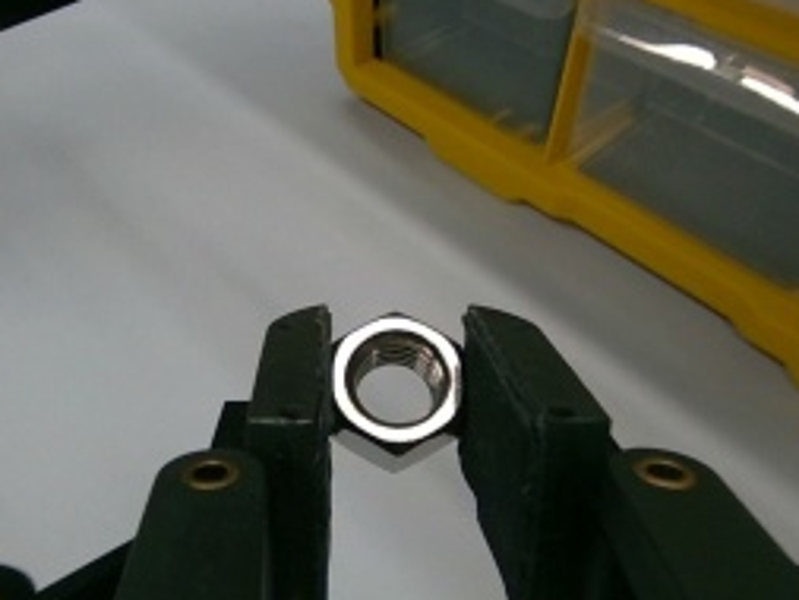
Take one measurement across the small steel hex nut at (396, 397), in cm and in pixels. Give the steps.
True size ~ 1.8 cm
Opposite edges: (396, 317), (396, 453)
Size in the image = 453 - 317 = 136 px
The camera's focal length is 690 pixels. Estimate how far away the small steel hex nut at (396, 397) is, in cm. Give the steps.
Distance from the camera = focal length * true size / size in the image = 690 * 1.8 / 136 = 9.1 cm
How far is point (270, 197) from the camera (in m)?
0.335
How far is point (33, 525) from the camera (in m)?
0.233
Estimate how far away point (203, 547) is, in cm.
5.8
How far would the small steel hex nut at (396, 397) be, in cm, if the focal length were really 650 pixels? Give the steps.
Distance from the camera = focal length * true size / size in the image = 650 * 1.8 / 136 = 8.6 cm
